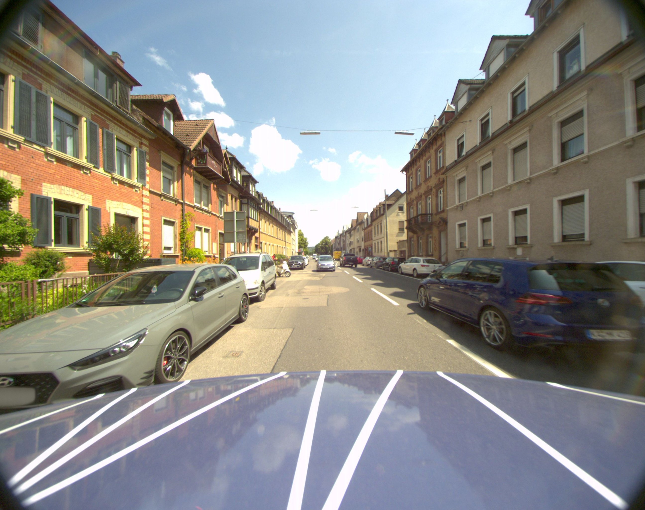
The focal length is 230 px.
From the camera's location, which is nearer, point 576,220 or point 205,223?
point 576,220

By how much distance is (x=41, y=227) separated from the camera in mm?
7145

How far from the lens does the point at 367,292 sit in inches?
382

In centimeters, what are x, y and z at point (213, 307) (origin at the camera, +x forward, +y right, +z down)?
(395, -192, 87)

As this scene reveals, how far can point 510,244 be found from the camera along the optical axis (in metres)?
12.3

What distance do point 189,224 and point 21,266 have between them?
825 cm

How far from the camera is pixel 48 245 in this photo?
288 inches

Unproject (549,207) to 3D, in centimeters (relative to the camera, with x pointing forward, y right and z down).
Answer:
(1008, 1002, -221)

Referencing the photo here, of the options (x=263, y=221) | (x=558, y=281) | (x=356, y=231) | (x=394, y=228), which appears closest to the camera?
(x=558, y=281)

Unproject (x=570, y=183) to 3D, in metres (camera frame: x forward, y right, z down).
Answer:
(9.18, 10.00, -2.98)

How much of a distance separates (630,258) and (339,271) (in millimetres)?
16723

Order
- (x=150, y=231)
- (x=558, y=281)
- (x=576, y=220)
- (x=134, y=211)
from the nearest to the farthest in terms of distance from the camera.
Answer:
(x=558, y=281)
(x=576, y=220)
(x=134, y=211)
(x=150, y=231)

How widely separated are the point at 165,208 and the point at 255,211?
13850 mm

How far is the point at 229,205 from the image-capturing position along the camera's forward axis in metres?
20.9

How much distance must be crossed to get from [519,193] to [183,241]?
1898 cm

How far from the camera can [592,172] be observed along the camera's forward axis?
8.41 metres

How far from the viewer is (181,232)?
14.0 metres

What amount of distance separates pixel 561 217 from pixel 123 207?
19.1 m

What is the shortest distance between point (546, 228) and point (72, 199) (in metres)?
19.2

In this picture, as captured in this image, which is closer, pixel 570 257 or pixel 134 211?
pixel 570 257

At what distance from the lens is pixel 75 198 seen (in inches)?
321

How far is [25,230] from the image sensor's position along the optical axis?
5.53 m

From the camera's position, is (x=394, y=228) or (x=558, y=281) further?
(x=394, y=228)
